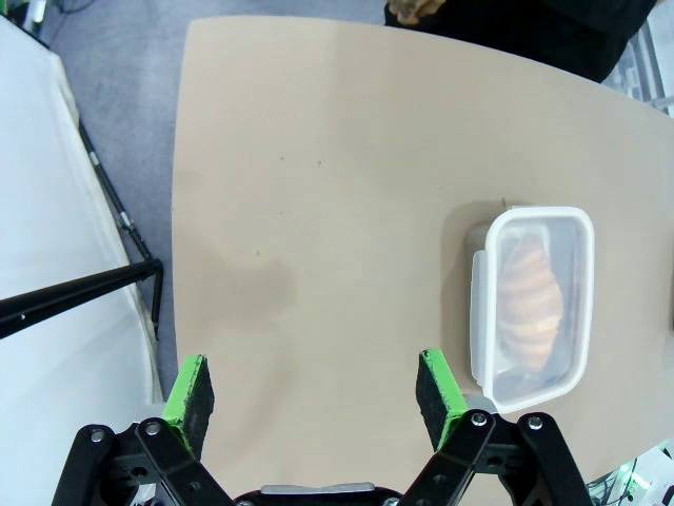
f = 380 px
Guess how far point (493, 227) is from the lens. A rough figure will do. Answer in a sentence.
Judging by eye, point (493, 227) is 316 mm from the camera.
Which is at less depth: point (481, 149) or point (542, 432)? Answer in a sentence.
Of point (542, 432) and point (481, 149), the one nearer the lens is point (542, 432).
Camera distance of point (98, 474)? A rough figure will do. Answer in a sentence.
Point (98, 474) appears at a camera distance of 74 mm.
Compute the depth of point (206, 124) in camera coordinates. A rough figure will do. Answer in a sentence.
Point (206, 124) sits 313 mm from the camera.
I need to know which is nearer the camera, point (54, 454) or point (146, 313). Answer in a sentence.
Of point (54, 454) and point (146, 313), nearest the camera position is point (54, 454).
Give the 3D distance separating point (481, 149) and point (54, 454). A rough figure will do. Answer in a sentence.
Going straight from point (481, 149) to point (54, 454) covers 845 mm.
